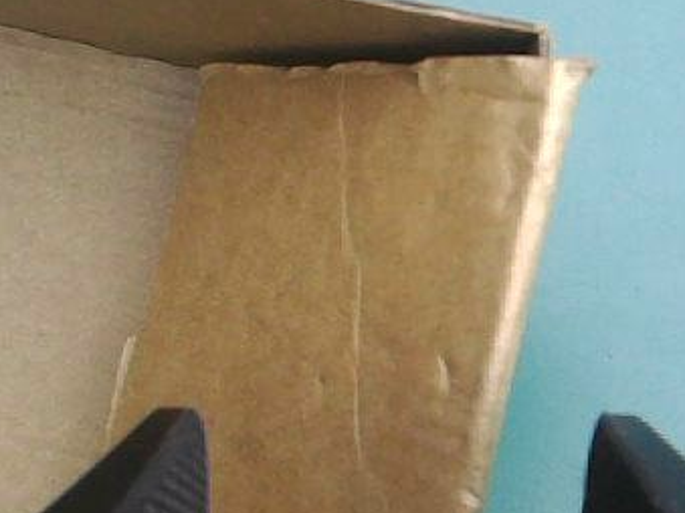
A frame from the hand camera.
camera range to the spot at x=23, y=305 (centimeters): 23.2
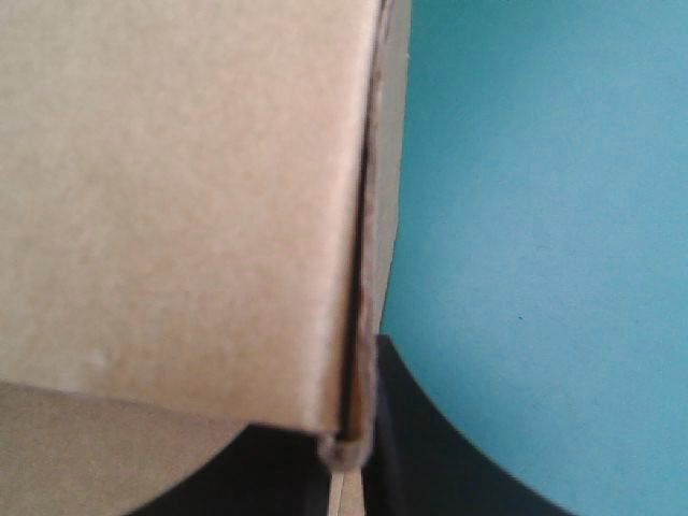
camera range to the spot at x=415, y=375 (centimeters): 23.9
